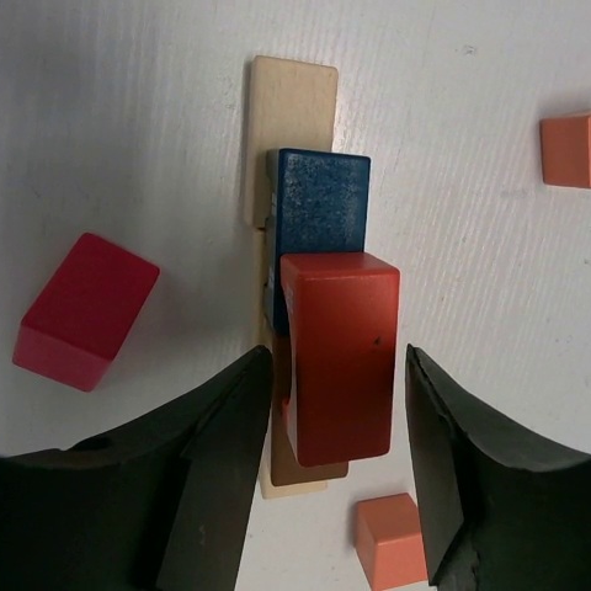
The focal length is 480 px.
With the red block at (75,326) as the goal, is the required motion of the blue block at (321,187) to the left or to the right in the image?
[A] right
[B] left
B
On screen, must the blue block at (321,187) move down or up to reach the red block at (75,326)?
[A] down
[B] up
A
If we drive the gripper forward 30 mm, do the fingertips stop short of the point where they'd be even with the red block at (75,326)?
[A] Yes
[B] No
B
